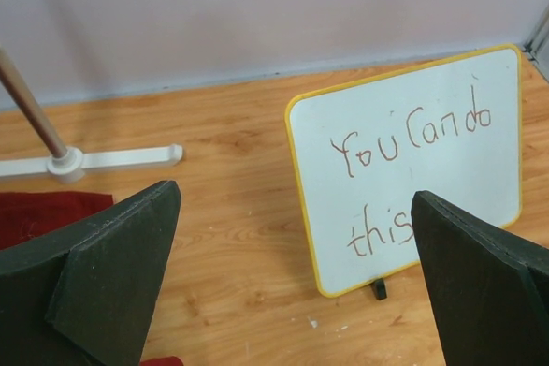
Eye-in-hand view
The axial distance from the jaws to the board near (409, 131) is 26.8 cm.
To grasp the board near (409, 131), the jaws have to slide right.
